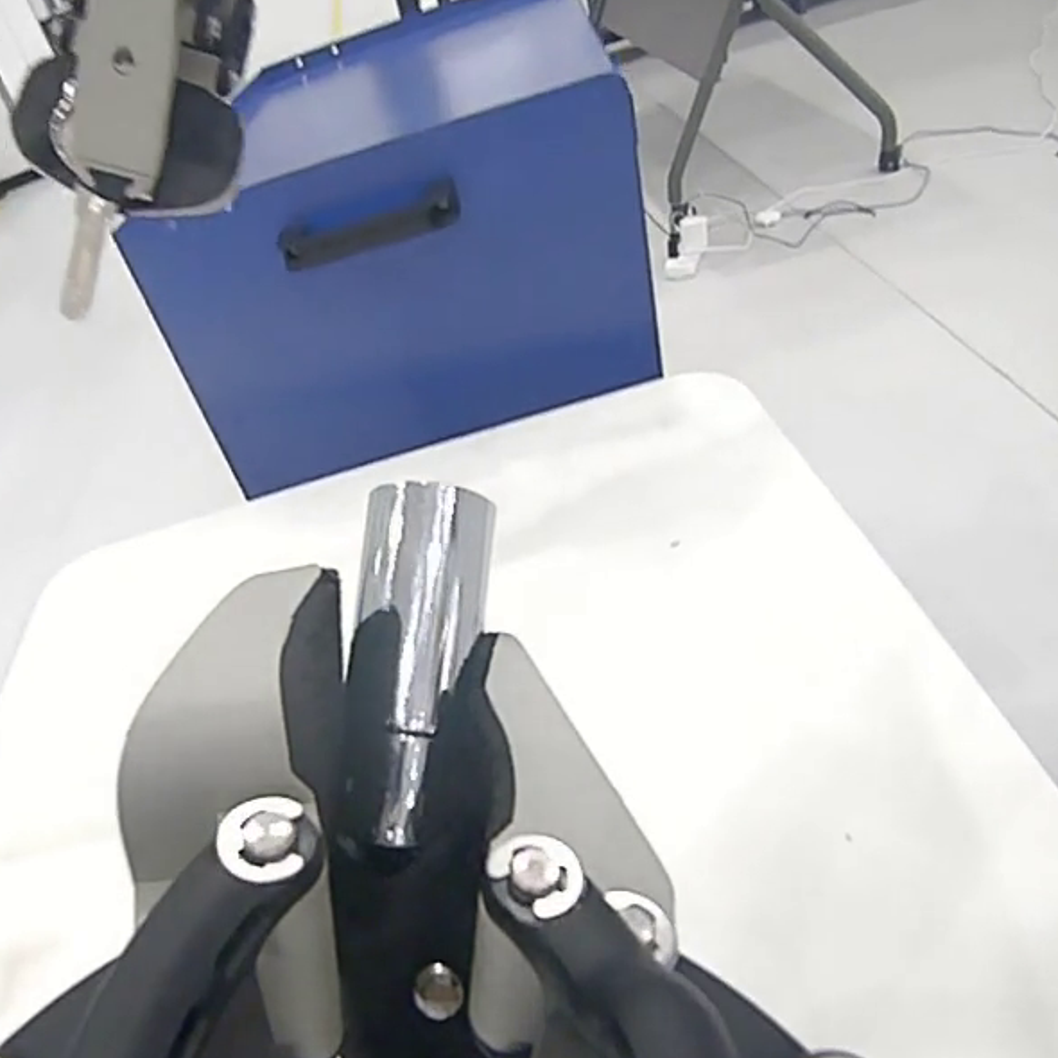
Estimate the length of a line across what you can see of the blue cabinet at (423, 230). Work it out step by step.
Real size: about 39.7 cm
Endpoints: (155, 316), (637, 163)
Size in the image = sqrt((637 - 155)^2 + (316 - 163)^2) = 506 px
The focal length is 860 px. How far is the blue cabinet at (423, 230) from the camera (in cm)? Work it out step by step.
Distance = focal length * real size / size in the image = 860 * 39.7 / 506 = 67.5 cm
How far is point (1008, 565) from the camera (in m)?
1.229
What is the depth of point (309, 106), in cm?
84.0
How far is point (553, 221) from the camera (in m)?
0.640
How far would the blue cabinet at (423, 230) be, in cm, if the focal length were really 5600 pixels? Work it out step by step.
Distance = focal length * real size / size in the image = 5600 * 39.7 / 506 = 439.4 cm
